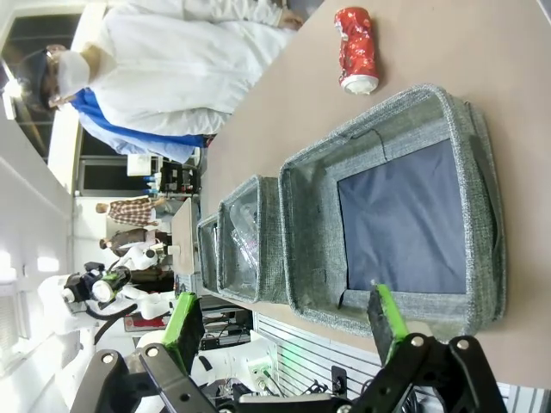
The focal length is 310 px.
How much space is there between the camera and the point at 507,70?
0.707 feet

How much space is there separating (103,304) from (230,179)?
1.774 ft

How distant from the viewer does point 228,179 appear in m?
0.99

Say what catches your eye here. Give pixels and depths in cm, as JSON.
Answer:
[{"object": "red can", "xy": [356, 47], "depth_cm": 37.0}]

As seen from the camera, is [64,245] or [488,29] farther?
[64,245]

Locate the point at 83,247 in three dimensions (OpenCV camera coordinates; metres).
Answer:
(-3.482, 0.621, 4.842)

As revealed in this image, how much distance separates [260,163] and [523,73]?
61.8cm

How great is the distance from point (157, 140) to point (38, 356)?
3080 millimetres

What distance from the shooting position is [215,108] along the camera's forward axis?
1032 millimetres

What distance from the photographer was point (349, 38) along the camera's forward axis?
0.38m

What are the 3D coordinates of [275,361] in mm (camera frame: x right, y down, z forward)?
(-4, 504, 972)

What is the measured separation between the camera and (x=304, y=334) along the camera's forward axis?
2.740 feet

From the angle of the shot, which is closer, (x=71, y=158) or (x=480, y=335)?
(x=480, y=335)

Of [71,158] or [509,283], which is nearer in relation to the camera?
[509,283]

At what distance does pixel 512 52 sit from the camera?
20.6 centimetres

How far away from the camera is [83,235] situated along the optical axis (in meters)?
4.91

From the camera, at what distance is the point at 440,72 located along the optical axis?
0.29m

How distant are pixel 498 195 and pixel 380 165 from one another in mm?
164
